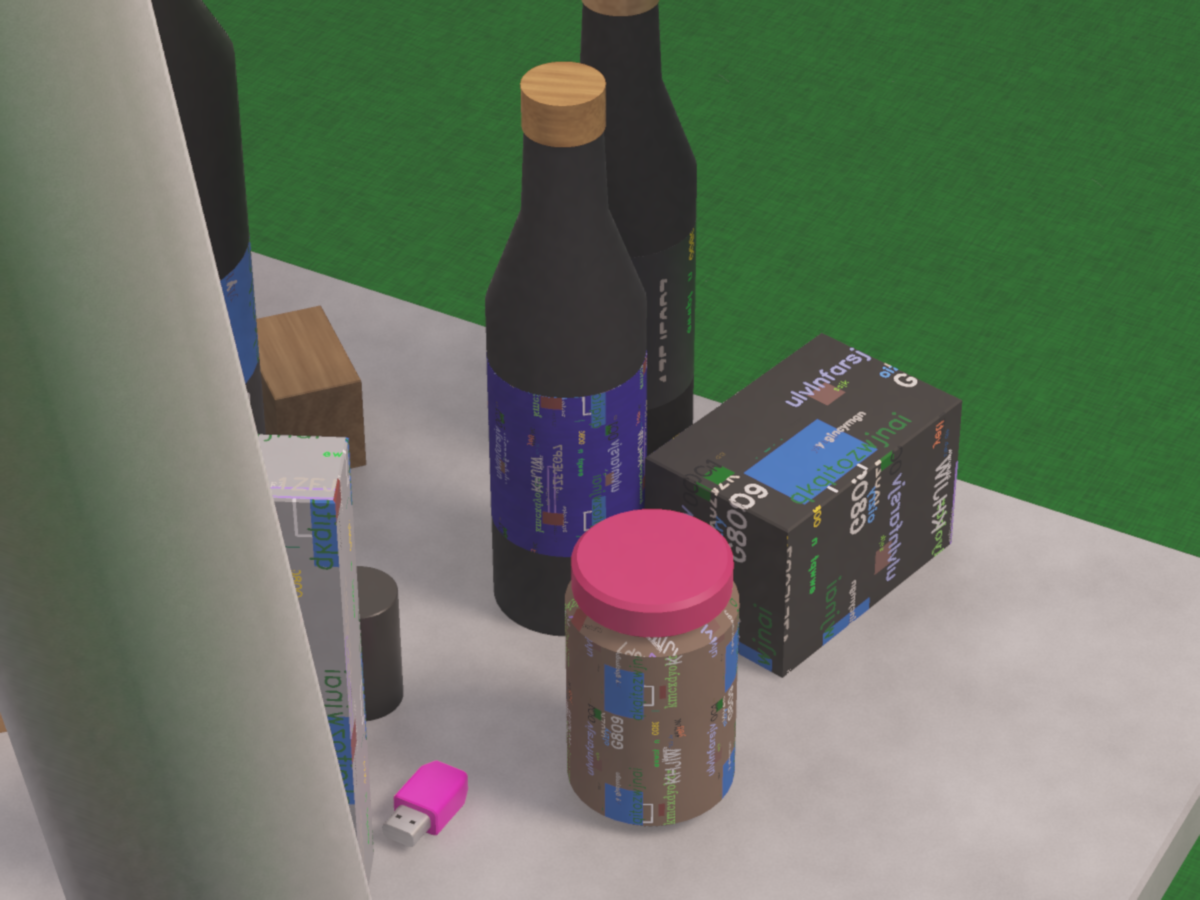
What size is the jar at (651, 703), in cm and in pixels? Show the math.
True span ≈ 11.5 cm
Endpoints: (651, 509), (651, 825)
Span in pixels = 825 - 509 = 316 px
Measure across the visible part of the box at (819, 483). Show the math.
True span ≈ 9.8 cm
Endpoints: (749, 385), (893, 588)
Span in pixels = sqrt((893 - 749)^2 + (588 - 385)^2) = 249 px
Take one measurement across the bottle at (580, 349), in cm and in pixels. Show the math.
True span ≈ 5.9 cm
Endpoints: (486, 349), (646, 349)
Span in pixels = 646 - 486 = 160 px
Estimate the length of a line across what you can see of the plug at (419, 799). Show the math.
True span ≈ 2.1 cm
Endpoints: (403, 785), (447, 823)
Span in pixels = sqrt((447 - 403)^2 + (823 - 785)^2) = 58 px
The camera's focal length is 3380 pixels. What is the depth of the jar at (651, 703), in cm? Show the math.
Distance from the camera = focal length * true span / span in pixels = 3380 * 11.5 / 316 = 123.0 cm
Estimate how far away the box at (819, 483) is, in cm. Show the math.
Distance from the camera = focal length * true span / span in pixels = 3380 * 9.8 / 249 = 133.0 cm
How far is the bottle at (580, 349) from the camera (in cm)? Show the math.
Distance from the camera = focal length * true span / span in pixels = 3380 * 5.9 / 160 = 124.6 cm
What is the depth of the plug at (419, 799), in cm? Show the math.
Distance from the camera = focal length * true span / span in pixels = 3380 * 2.1 / 58 = 122.4 cm
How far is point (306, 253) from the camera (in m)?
2.77
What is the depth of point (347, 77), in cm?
299.0
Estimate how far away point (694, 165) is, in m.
1.32
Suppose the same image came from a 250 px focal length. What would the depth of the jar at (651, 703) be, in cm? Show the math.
Distance from the camera = focal length * true span / span in pixels = 250 * 11.5 / 316 = 9.1 cm
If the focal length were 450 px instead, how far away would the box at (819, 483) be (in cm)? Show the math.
Distance from the camera = focal length * true span / span in pixels = 450 * 9.8 / 249 = 17.7 cm
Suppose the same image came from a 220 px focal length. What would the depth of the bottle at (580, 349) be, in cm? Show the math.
Distance from the camera = focal length * true span / span in pixels = 220 * 5.9 / 160 = 8.1 cm
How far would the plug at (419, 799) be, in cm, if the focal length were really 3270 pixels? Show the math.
Distance from the camera = focal length * true span / span in pixels = 3270 * 2.1 / 58 = 118.4 cm
